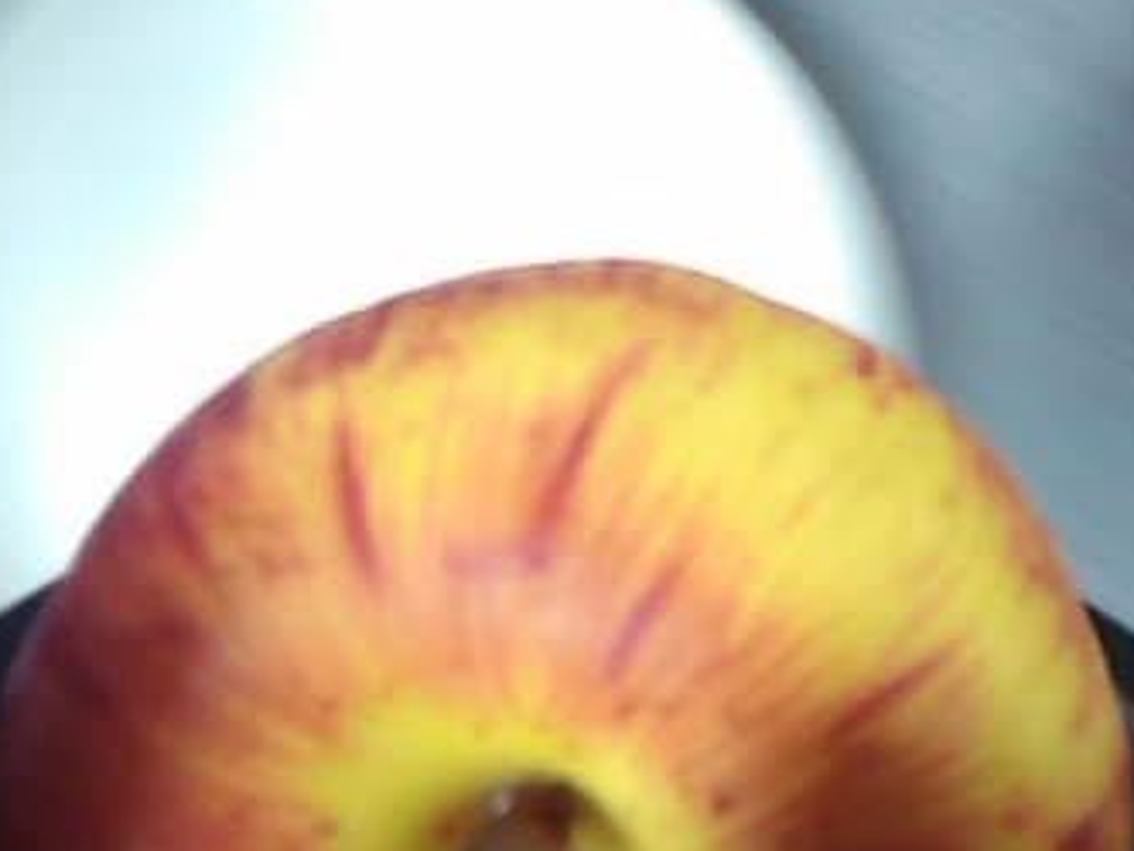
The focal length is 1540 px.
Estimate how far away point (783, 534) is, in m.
0.08
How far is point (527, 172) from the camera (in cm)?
31.3
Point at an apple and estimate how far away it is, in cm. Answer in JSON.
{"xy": [575, 616], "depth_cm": 8.0}
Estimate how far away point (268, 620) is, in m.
0.08
